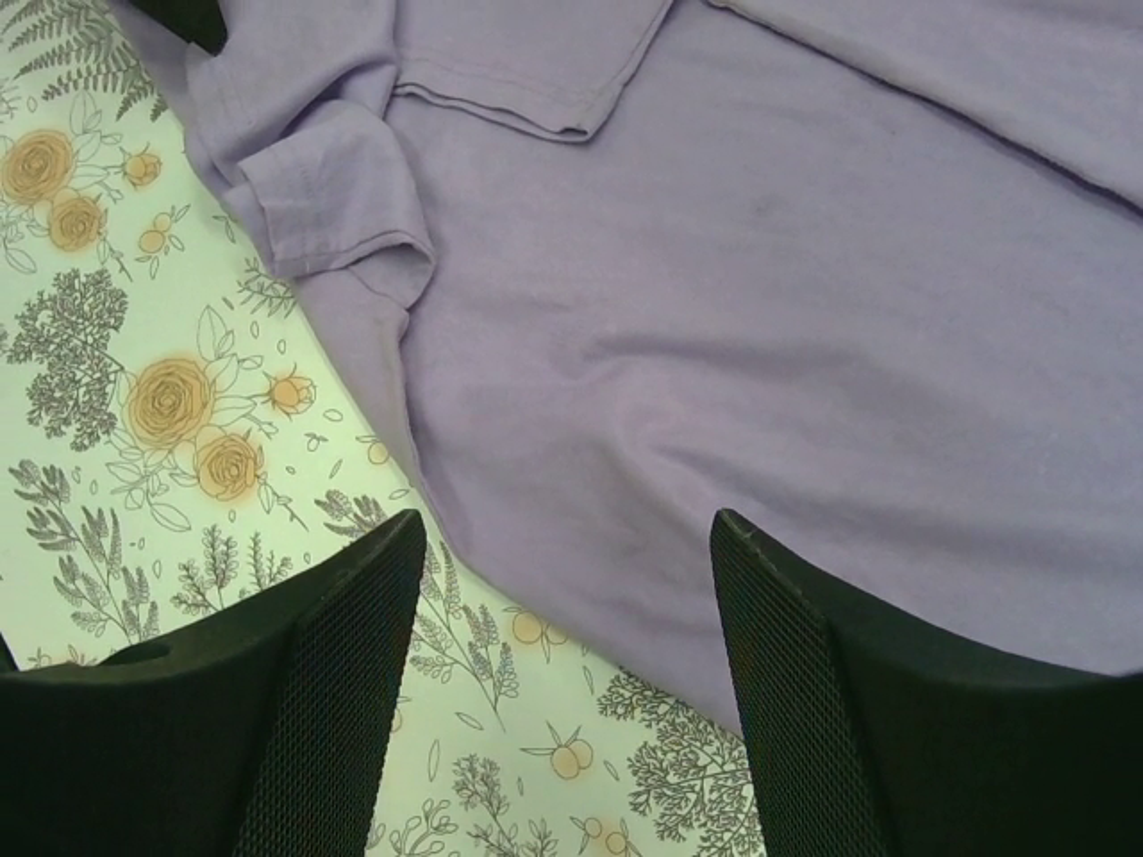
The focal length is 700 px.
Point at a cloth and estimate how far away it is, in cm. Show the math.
Location: (811, 307)
Opposite edges: (624, 662), (910, 97)
Size in pixels = sqrt((910 - 624)^2 + (662 - 97)^2) = 633 px
Real size ≈ 24.3 cm
Depth = focal length * real size / size in pixels = 700 * 24.3 / 633 = 26.9 cm
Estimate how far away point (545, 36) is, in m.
0.30
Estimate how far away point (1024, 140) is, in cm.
26.0
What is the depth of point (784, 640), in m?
0.10
